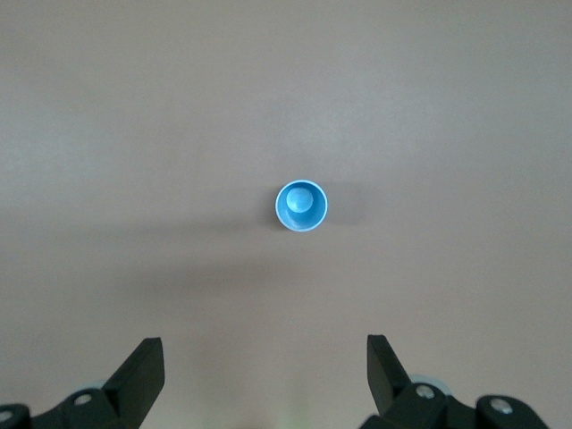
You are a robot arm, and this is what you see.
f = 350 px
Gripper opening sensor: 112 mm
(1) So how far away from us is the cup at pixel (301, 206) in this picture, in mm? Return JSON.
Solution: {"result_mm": 629}
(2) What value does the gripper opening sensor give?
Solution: 112 mm
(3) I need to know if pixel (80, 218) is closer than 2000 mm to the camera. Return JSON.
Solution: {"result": true}
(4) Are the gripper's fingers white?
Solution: No, the gripper's fingers are black.
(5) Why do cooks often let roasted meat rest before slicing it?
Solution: Resting helps the meat keep more of its juices when it is cut.
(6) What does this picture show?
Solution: A small blue cup sits on a plain grey surface, with the two black fingers of a gripper at the bottom of the view.
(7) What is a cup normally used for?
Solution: It is normally used for holding a drink.
